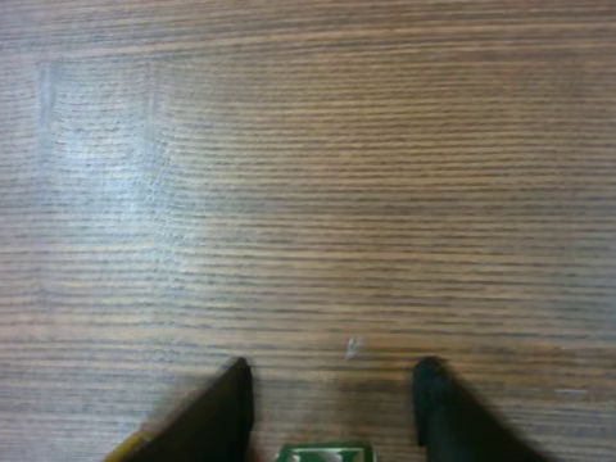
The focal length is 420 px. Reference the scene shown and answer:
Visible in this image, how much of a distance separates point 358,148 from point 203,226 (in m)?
0.056

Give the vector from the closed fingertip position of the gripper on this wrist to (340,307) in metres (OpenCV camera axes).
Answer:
(0.004, -0.010, 0.036)

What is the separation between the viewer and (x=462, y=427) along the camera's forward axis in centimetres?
6.1

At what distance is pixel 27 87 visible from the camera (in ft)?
0.492

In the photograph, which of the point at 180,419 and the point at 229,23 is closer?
the point at 180,419

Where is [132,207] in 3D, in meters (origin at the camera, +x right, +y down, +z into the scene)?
(-0.057, -0.008, 0.141)

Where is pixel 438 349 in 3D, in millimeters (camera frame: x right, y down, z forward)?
(40, 37, 126)

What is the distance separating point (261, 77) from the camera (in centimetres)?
13.8

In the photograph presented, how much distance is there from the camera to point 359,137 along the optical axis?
132mm

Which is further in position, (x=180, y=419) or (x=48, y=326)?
(x=48, y=326)

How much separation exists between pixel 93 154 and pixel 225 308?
0.226ft

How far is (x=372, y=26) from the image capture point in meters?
0.133

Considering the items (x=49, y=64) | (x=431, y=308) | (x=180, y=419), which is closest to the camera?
(x=180, y=419)

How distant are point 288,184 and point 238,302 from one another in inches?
1.62

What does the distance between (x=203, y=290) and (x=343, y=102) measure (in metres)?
0.076

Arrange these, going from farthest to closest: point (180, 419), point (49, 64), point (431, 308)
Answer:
point (49, 64)
point (431, 308)
point (180, 419)

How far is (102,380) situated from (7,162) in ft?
0.267

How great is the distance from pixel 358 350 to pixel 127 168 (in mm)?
96

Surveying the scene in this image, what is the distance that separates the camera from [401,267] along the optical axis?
128 millimetres

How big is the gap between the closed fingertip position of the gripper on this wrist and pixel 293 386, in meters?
0.042

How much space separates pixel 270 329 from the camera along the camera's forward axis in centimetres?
13.4

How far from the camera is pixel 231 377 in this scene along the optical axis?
0.269ft

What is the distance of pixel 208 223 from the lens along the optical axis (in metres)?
0.138

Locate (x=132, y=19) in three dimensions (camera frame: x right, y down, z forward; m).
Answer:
(-0.059, -0.072, 0.145)

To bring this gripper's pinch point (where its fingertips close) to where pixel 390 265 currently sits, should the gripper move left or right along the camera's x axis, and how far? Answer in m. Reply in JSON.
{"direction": "right", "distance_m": 0.020}

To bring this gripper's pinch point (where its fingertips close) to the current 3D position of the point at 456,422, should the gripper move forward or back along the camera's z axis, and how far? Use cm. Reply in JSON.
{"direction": "back", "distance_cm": 3.2}
